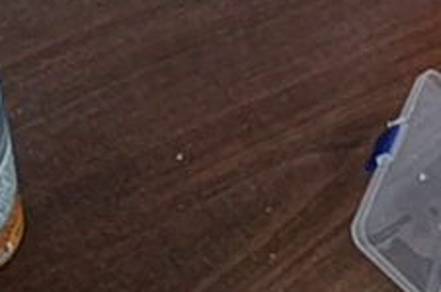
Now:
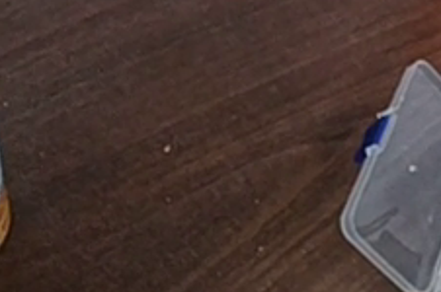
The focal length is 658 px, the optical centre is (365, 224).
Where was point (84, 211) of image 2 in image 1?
[97, 218]
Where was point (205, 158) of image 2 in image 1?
[217, 166]
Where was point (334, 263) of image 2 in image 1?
[344, 271]
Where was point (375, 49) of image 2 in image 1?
[386, 59]
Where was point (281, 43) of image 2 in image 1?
[293, 53]
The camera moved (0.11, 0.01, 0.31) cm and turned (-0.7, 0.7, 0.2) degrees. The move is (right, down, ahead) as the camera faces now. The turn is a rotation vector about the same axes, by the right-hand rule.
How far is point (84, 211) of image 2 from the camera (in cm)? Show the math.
Match in image 1: (97, 218)
Lens distortion: too large to triangulate
Estimated depth ≈ 29.7 cm
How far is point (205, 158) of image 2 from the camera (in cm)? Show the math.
Match in image 1: (217, 166)
Lens distortion: small
Corrected for the turn = (217, 166) rotated by (0.7, -0.7, -0.2) degrees = (208, 158)
Shift in x = 208 - 205 = 3 px, too small to triangulate
Estimated depth ≈ 33.4 cm
